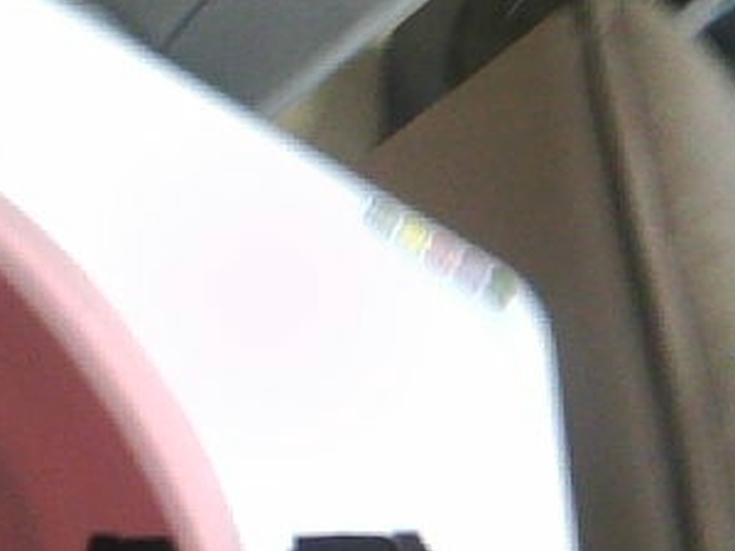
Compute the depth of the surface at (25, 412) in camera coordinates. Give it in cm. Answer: 14.8 centimetres.
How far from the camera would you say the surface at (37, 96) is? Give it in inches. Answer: 25.4 inches.
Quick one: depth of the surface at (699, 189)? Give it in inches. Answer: 55.0 inches.
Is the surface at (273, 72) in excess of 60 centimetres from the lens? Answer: Yes.
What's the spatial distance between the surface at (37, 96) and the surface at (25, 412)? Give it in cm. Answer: 52.8 centimetres.
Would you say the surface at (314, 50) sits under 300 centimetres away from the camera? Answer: Yes.
